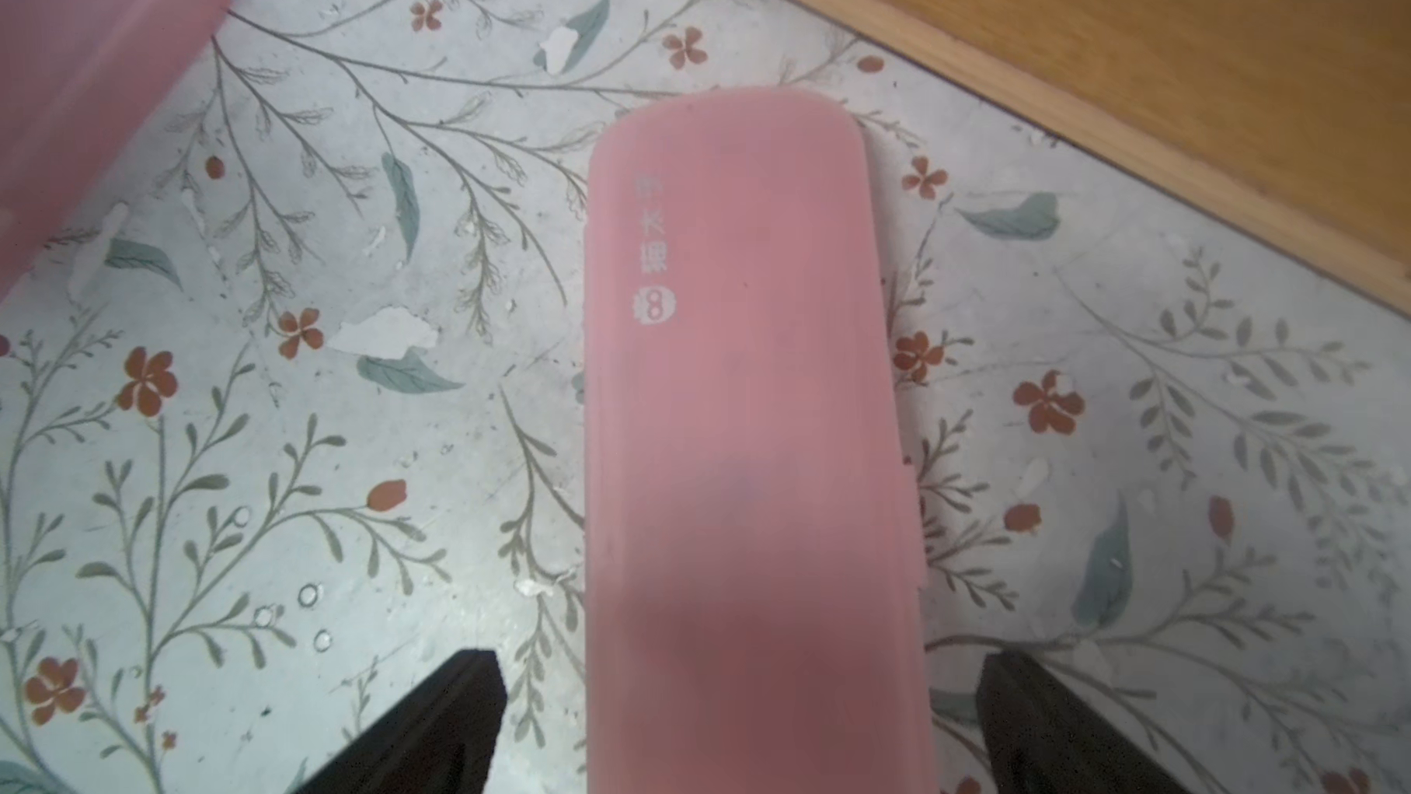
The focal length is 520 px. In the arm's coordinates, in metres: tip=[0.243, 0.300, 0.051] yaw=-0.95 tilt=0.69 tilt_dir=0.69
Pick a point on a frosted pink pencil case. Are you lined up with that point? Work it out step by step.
Frosted pink pencil case: at (774, 533)
Spot straight below the gripper: (749, 649)
Offset right in the image ≈ 0.006 m
Offset up in the image ≈ 0.025 m
Image right, in the arm's axes = (cos(yaw), sin(yaw)) = (cos(-0.95), sin(-0.95)) = (0.582, -0.813)
Image up, in the arm's axes = (-sin(yaw), cos(yaw)) = (0.813, 0.582)
Move = offset right × image right + offset up × image up = 0.006 × (0.582, -0.813) + 0.025 × (0.813, 0.582) = (0.024, 0.010) m
New position = tip + move = (0.243, 0.300) + (0.024, 0.010) = (0.267, 0.310) m
Distance to move = √(0.024² + 0.010²) = 0.026 m
Lined up (within 0.02 m)? 0.026 ≥ 0.02, so no
